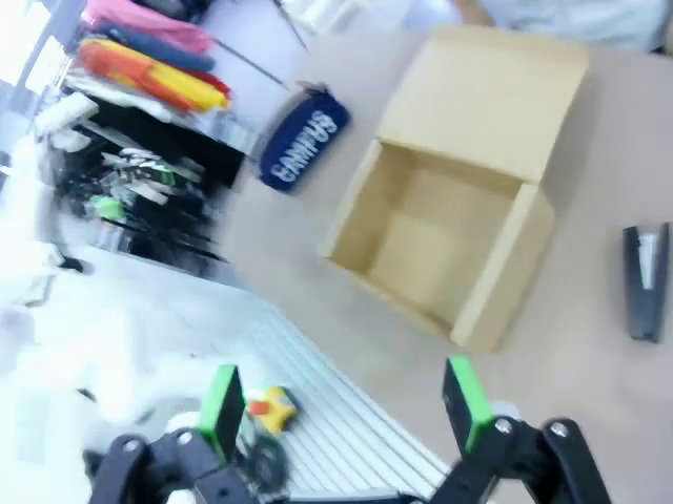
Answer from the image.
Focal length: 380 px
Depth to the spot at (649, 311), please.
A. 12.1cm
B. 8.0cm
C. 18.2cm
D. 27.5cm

D

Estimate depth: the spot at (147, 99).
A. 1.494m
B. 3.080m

A

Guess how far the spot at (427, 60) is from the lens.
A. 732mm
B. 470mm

B

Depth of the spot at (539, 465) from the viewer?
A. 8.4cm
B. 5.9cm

A

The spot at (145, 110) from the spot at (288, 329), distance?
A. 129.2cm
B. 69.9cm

A

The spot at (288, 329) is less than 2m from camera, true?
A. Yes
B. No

A

